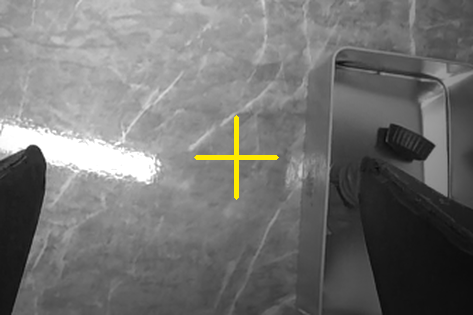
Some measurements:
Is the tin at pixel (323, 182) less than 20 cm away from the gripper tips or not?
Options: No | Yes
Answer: No
